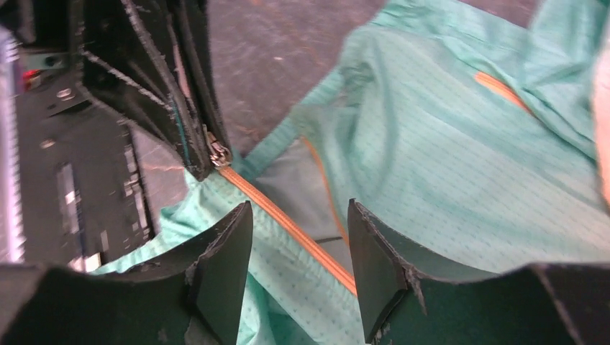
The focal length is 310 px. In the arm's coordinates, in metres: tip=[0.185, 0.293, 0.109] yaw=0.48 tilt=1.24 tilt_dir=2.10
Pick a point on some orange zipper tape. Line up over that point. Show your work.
Orange zipper tape: pixel (257, 197)
Where the gripper would land: (317, 237)
Error right in the image ≈ -0.024 m
Error up in the image ≈ 0.009 m
Image right, in the arm's axes = (cos(yaw), sin(yaw)) = (cos(0.48), sin(0.48)) = (0.887, 0.462)
Image up, in the arm's axes = (-sin(yaw), cos(yaw)) = (-0.462, 0.887)
Move = error right · image right + error up · image up = -0.024 · (0.887, 0.462) + 0.009 · (-0.462, 0.887) = (-0.025, -0.003) m
Goal = tip + move = (0.185, 0.293) + (-0.025, -0.003) = (0.160, 0.290) m
Distance to move = √((-0.025)² + (-0.003)²) = 0.025 m
Lined up to begin with (within 0.02 m)? 0.025 ≥ 0.02, so no
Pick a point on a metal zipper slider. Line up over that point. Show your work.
Metal zipper slider: pixel (221, 156)
Where the gripper would land: (317, 237)
Error right in the image ≈ -0.039 m
Error up in the image ≈ 0.026 m
Image right, in the arm's axes = (cos(yaw), sin(yaw)) = (cos(0.48), sin(0.48)) = (0.887, 0.462)
Image up, in the arm's axes = (-sin(yaw), cos(yaw)) = (-0.462, 0.887)
Move = error right · image right + error up · image up = -0.039 · (0.887, 0.462) + 0.026 · (-0.462, 0.887) = (-0.047, 0.005) m
Goal = tip + move = (0.185, 0.293) + (-0.047, 0.005) = (0.138, 0.298) m
Distance to move = √((-0.047)² + 0.005²) = 0.047 m
Lined up to begin with (within 0.02 m)? 0.047 ≥ 0.02, so no
